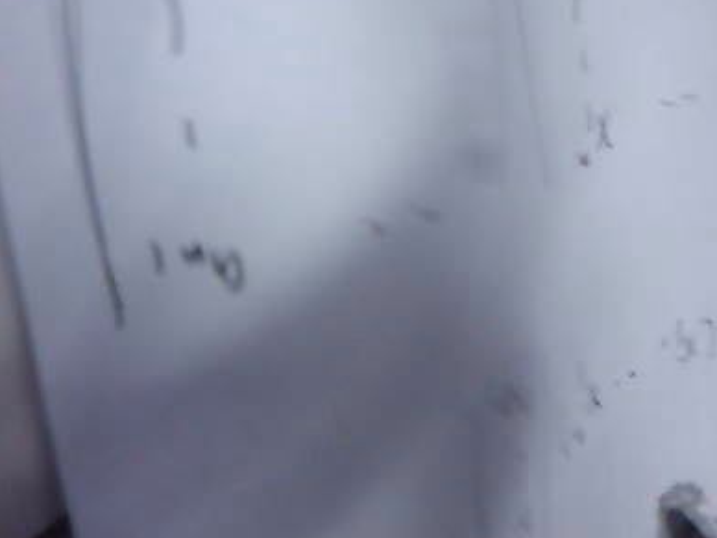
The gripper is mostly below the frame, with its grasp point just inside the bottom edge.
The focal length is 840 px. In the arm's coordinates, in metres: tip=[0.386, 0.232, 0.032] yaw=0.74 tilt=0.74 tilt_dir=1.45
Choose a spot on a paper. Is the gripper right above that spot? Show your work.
Paper: at (459, 174)
Where the gripper would land: (349, 503)
Error right in the image: about 0.014 m
Error up in the image: about 0.039 m
Image right, in the arm's axes = (cos(yaw), sin(yaw)) = (cos(0.74), sin(0.74)) = (0.738, 0.674)
Image up, in the arm's axes = (-sin(yaw), cos(yaw)) = (-0.674, 0.738)
Move = error right * image right + error up * image up = 0.014 * (0.738, 0.674) + 0.039 * (-0.674, 0.738) = (-0.016, 0.038) m
Goal = tip + move = (0.386, 0.232) + (-0.016, 0.038) = (0.370, 0.270) m
Length of the move = sqrt((-0.016)^2 + 0.038^2) = 0.041 m
Lined up (within 0.02 m)? 0.041 >= 0.02, so no
